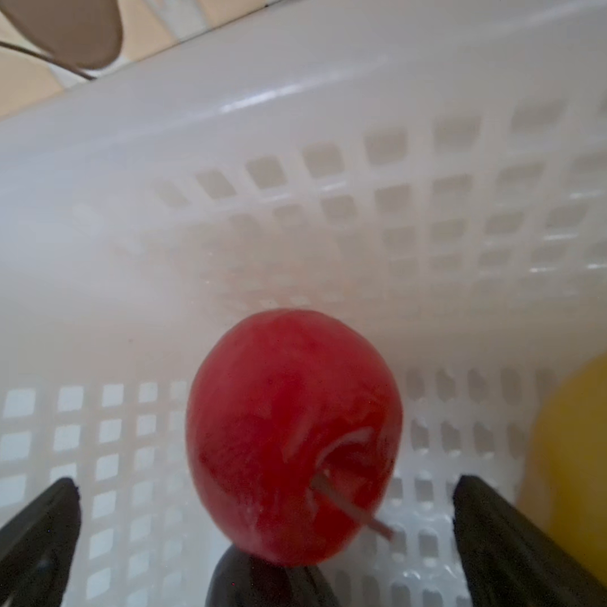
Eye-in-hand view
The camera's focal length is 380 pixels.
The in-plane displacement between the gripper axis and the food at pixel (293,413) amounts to 0.7 cm right and 2.1 cm up.
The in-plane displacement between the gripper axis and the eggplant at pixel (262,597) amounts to 0.0 cm left and 3.7 cm down.
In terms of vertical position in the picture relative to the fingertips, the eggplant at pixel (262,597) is further down.
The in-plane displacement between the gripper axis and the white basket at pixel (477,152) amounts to 3.5 cm right and 7.7 cm up.
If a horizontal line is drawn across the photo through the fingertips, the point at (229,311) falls above it.
